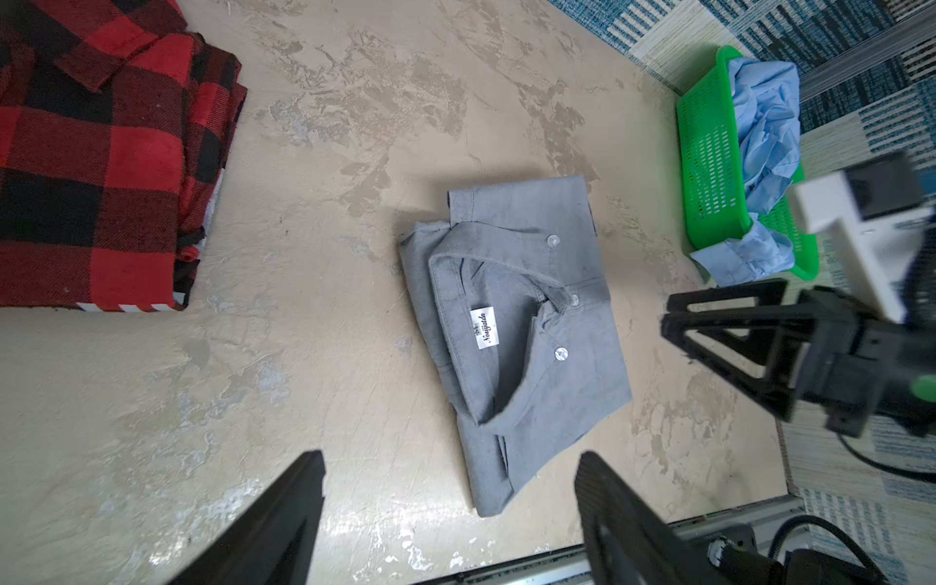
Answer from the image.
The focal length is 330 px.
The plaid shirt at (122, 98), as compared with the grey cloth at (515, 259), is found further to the left in the image.
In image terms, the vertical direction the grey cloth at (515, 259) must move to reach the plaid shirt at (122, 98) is up.
